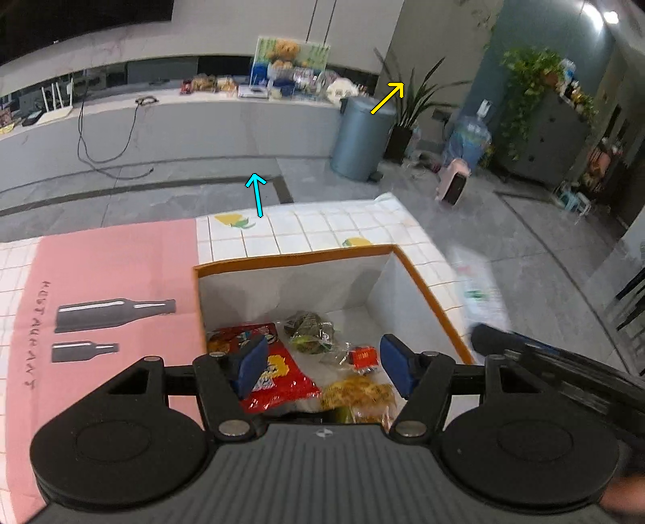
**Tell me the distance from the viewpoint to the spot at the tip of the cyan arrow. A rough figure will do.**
1.3 m

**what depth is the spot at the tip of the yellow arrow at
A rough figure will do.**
1.5 m

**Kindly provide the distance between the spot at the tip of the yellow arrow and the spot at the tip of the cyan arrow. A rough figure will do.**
1.0 m

